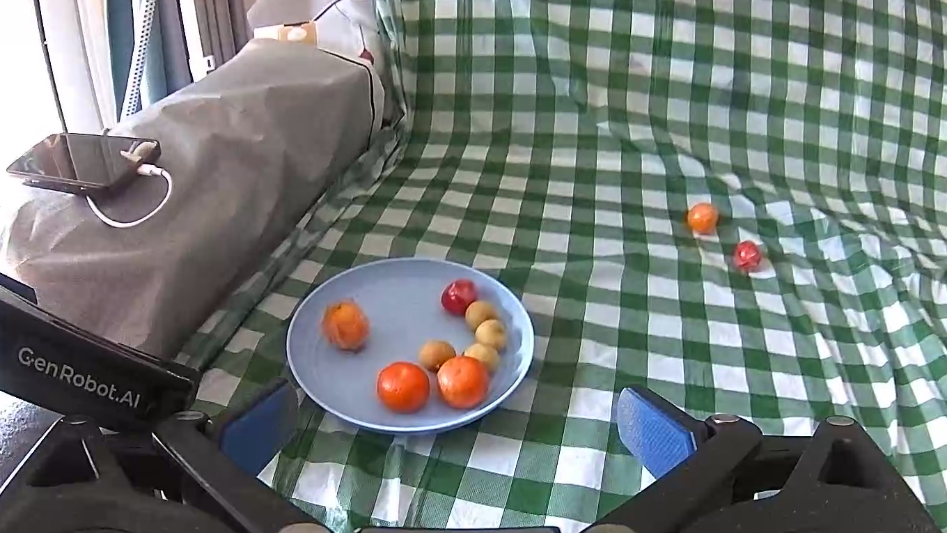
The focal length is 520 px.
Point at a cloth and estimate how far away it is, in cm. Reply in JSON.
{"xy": [611, 52], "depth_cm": 67.9}
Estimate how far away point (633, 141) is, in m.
0.66
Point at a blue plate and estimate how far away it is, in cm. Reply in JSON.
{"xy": [395, 291], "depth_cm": 47.9}
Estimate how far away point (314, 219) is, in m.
0.57
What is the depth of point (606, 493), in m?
0.32
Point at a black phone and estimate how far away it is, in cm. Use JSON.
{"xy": [70, 162], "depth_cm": 34.8}
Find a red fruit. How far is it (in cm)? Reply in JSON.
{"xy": [461, 291], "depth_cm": 45.5}
